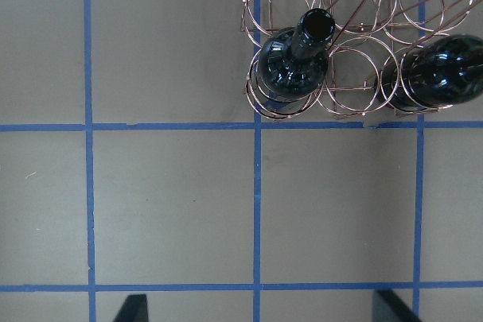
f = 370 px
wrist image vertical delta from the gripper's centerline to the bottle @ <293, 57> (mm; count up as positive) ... +141
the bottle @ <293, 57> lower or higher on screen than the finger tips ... higher
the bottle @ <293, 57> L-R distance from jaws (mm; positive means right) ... +46
